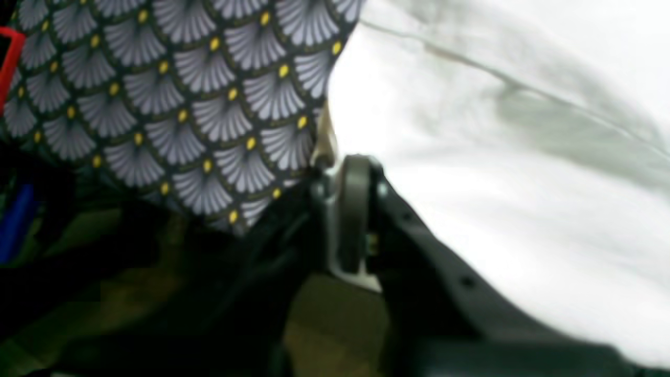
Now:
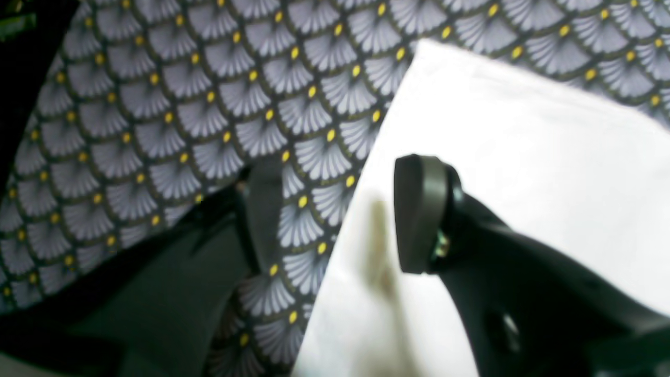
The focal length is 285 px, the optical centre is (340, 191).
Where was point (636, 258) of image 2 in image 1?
out of view
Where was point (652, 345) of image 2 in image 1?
on the gripper
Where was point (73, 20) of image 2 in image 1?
out of view
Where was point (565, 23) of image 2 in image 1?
out of view
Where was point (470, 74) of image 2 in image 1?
out of view
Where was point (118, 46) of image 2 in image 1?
out of view
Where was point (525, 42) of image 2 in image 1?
out of view
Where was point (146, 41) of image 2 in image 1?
out of view
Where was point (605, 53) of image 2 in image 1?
out of view
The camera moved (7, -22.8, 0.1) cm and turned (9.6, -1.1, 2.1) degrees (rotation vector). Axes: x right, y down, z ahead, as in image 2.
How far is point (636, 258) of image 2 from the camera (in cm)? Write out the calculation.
Match in image 1: out of view, so can't triangulate
Depth by eye ≈ 13.7 cm
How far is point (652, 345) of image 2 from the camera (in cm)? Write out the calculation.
Match in image 1: it moves with the camera, so can't triangulate
Depth by eye ≈ 4.0 cm
